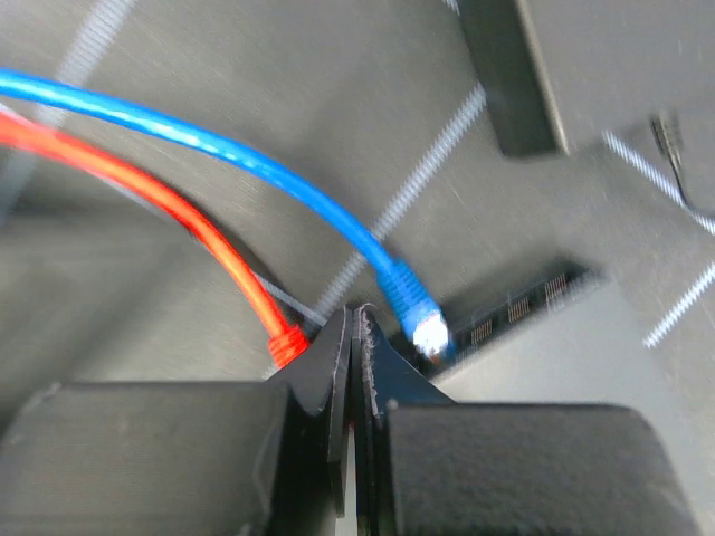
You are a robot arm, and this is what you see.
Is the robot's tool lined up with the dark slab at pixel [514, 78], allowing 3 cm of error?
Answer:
No
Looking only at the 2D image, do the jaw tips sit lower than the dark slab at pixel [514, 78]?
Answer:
Yes
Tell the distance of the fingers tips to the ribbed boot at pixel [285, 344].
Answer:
Approx. 2.3 cm
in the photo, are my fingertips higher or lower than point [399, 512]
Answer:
Higher
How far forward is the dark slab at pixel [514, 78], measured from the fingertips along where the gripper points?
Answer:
Approx. 3.1 cm
